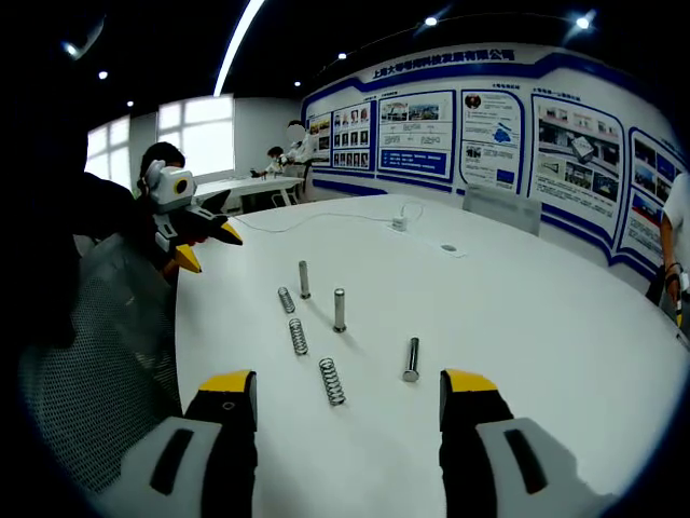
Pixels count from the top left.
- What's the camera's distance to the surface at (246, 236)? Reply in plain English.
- The picture puts the surface at (246, 236) at a depth of 0.59m.
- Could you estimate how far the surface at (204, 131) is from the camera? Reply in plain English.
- In this image, the depth of the surface at (204, 131) is roughly 3.10m.
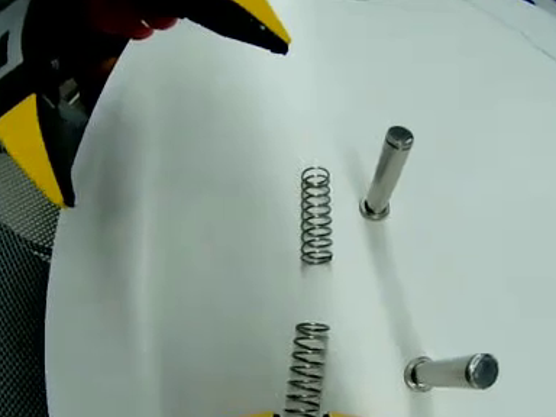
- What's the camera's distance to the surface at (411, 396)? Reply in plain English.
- The picture puts the surface at (411, 396) at a depth of 0.11m.
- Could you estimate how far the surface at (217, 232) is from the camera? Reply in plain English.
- In this image, the depth of the surface at (217, 232) is roughly 0.16m.
